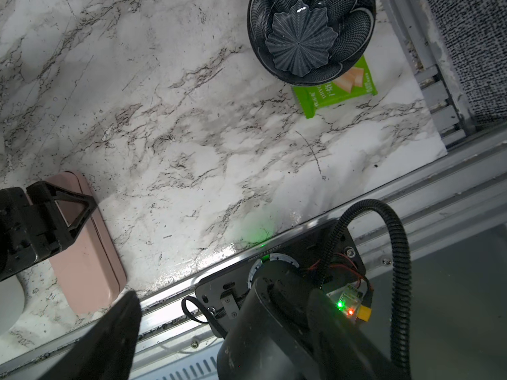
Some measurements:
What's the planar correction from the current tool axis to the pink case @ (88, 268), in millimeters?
left 171, down 127
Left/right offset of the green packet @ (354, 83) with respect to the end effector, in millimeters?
right 140
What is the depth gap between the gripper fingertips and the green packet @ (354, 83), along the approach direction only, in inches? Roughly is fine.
8
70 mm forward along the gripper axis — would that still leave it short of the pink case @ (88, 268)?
yes
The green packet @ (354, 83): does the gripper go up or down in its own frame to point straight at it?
up
